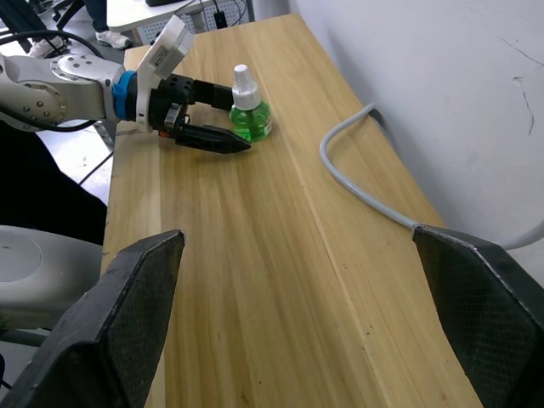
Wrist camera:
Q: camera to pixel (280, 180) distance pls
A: 33.0 cm.
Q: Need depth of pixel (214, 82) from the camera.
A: 44.9 cm.
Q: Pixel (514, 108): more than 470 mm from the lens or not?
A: No.
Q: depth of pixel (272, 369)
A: 22.7 cm.
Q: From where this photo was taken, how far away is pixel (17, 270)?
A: 31.1 cm.
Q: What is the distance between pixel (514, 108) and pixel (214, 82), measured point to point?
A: 34.9 cm.
